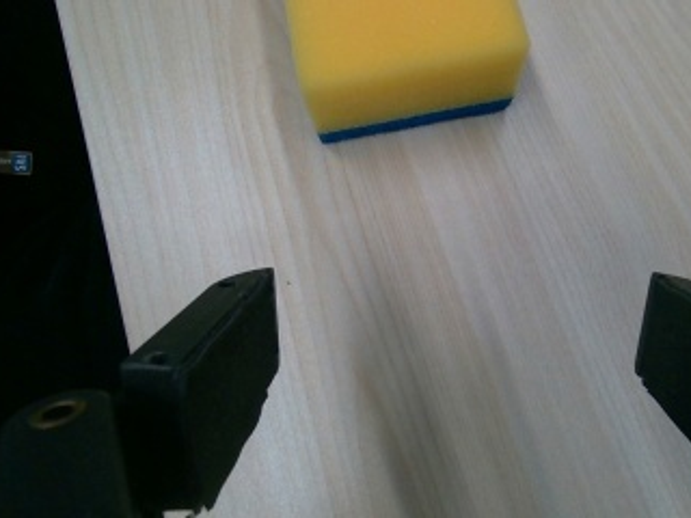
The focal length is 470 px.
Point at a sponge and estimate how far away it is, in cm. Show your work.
Location: (407, 63)
Opposite edges: (296, 71), (519, 71)
Span in the image = 519 - 296 = 223 px
Actual span ≈ 6.7 cm
Distance from the camera = focal length * actual span / span in the image = 470 * 6.7 / 223 = 14.1 cm
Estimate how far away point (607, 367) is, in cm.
15.0
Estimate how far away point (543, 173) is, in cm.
16.4
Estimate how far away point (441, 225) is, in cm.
16.0
